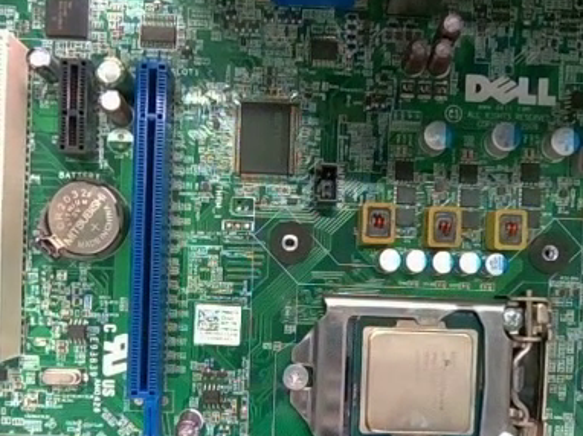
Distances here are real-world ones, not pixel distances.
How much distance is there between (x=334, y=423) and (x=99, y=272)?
0.262ft

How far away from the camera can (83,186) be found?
17.0cm

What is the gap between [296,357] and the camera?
172mm

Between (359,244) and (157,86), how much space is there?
7.0cm

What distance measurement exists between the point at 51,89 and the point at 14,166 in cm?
2.6

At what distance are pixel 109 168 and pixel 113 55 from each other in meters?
0.032

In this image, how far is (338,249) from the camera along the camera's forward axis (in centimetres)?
17.5

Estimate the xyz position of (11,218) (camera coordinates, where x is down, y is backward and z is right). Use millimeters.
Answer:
(0, -165, -75)

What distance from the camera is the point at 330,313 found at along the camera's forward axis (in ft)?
0.559

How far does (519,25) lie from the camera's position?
181 millimetres

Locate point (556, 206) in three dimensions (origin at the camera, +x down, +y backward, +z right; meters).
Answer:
(-0.003, -0.176, 0.078)

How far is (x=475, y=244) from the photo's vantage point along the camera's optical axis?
17.4 cm

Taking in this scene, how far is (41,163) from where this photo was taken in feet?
0.577

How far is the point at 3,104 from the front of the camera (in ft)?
0.536

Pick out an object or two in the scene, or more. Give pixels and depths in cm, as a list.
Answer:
- motherboard (209, 182): 17.6 cm
